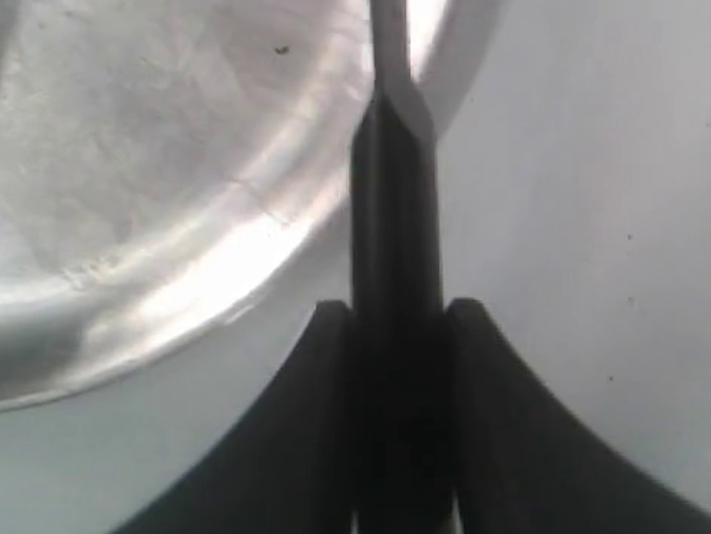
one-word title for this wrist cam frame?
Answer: Grasp
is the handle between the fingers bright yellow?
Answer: no, it's black
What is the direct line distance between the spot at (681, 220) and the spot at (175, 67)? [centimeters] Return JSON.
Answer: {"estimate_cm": 12.4}
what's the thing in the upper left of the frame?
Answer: a shiny round metal dish
